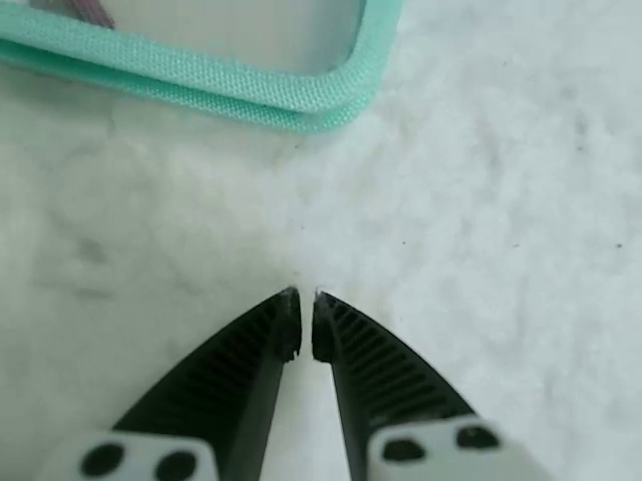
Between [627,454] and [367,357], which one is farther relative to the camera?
[627,454]

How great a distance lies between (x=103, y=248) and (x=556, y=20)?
6.70 inches

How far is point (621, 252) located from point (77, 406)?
0.180m

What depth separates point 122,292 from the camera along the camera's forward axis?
0.143 metres

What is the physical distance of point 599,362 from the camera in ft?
0.481

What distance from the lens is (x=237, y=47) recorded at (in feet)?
0.493

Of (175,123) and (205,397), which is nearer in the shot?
(205,397)

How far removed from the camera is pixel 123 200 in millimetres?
147

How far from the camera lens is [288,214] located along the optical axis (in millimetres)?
149

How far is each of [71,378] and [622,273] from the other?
0.588 ft

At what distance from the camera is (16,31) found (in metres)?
0.129

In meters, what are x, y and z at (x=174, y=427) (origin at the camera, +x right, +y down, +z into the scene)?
(-0.029, 0.035, 0.084)

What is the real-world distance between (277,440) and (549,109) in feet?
0.456

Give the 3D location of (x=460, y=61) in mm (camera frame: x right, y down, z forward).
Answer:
(44, -61, 153)

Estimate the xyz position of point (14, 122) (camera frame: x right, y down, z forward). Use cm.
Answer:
(-10.1, -3.8, 14.4)

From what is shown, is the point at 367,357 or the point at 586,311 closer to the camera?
the point at 367,357

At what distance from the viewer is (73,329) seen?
0.141 meters

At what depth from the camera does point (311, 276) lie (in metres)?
0.146

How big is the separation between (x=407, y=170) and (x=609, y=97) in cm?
7.5

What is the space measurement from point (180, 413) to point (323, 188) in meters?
0.085

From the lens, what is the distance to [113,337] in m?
0.141
